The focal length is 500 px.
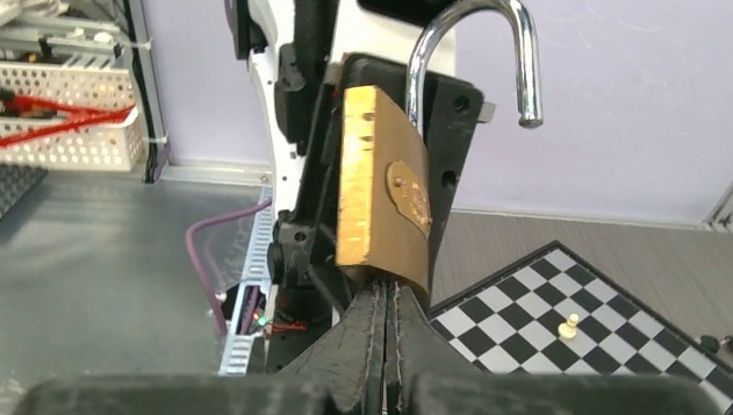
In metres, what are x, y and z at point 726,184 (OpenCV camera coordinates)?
(0.663, -0.044, 0.881)

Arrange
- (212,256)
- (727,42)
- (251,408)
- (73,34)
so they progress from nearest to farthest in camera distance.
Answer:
(251,408), (212,256), (727,42), (73,34)

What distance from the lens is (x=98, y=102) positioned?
36.40 inches

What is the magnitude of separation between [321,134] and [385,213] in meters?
0.10

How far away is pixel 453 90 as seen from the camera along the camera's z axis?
8.23 inches

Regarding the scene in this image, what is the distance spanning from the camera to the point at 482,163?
85.4cm

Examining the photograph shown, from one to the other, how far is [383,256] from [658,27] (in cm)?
76.7

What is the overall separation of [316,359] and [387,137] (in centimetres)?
7.2

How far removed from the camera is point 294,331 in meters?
0.57

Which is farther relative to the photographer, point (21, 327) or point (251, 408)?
point (21, 327)

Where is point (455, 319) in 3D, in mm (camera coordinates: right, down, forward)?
(109, 136, 599)

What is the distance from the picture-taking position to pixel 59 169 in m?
0.78

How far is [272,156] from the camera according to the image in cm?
54.1

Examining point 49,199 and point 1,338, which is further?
point 49,199

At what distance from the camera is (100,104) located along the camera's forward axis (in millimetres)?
926

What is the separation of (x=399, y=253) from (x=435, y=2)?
0.411 ft

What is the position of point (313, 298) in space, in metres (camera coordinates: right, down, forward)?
(-0.060, 0.103, 0.569)

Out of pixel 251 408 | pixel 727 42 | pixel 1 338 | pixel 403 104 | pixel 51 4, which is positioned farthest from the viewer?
pixel 51 4

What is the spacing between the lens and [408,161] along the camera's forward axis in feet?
0.49

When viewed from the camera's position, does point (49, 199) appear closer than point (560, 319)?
No

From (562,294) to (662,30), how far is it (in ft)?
1.37

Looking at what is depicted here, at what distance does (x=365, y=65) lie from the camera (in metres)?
0.20

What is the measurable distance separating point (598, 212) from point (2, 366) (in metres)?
0.91
